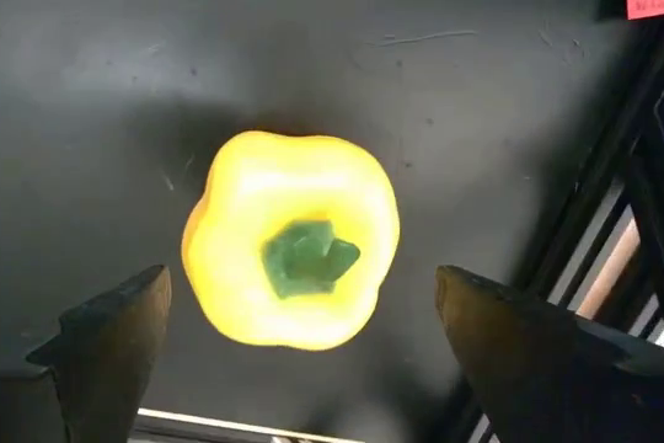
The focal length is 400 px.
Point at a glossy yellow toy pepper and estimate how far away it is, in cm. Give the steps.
Pixel: (292, 240)
Edges: (184, 230), (395, 250)
Span in pixels = sqrt((395 - 184)**2 + (250 - 230)**2) = 212 px
Physical span ~ 7.3 cm
Depth = focal length * physical span / span in pixels = 400 * 7.3 / 212 = 13.8 cm
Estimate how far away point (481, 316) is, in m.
0.087
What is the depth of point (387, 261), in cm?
13.9
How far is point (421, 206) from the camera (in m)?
0.207
